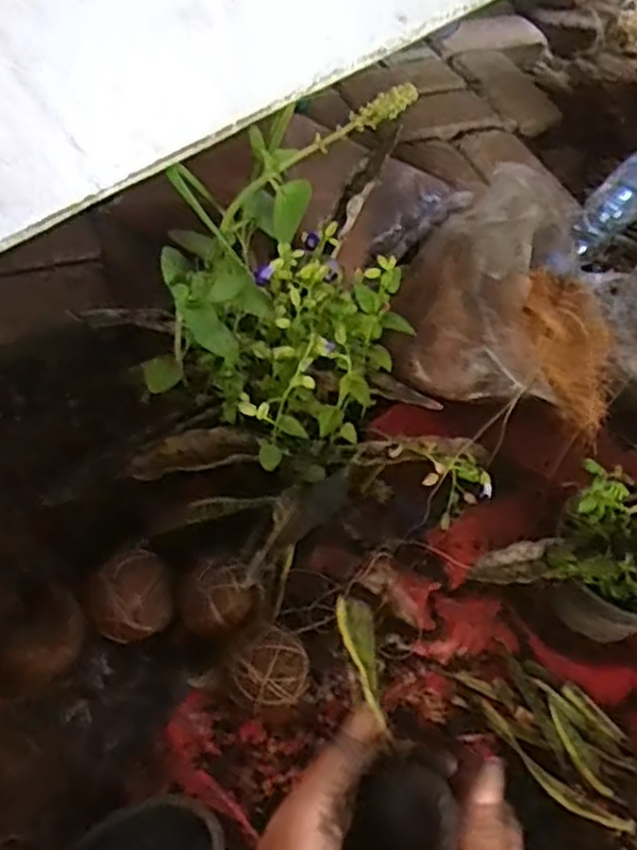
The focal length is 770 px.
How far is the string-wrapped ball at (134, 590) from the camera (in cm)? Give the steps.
Opposite edges: (129, 548), (129, 643)
Actual size ≈ 8.3 cm
Size in pixels = 643 − 548 = 95 px
Distance from the camera = focal length × actual size / size in pixels = 770 × 8.3 / 95 = 67.3 cm
